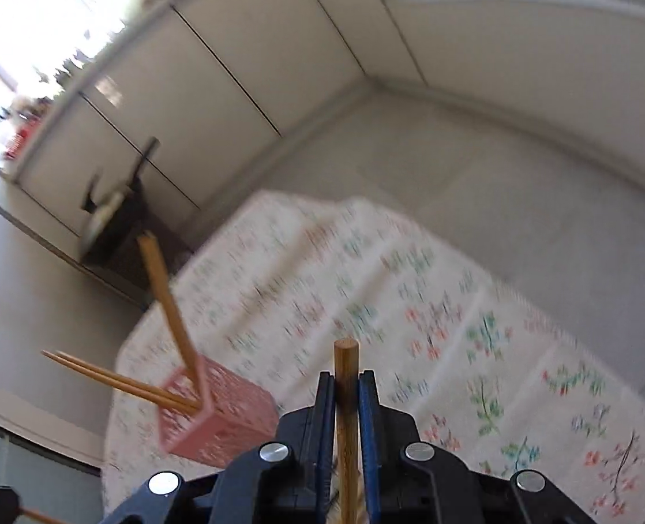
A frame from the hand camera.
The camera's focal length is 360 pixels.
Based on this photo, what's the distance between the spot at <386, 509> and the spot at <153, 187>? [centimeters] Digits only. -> 131.3
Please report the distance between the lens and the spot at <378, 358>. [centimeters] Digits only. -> 30.9
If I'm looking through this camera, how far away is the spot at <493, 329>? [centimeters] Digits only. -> 26.2
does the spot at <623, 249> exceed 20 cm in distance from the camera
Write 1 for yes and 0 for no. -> 1
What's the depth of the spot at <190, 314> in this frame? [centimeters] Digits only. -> 52.2
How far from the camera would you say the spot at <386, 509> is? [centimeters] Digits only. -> 5.9
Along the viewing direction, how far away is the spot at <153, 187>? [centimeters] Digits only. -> 116.7
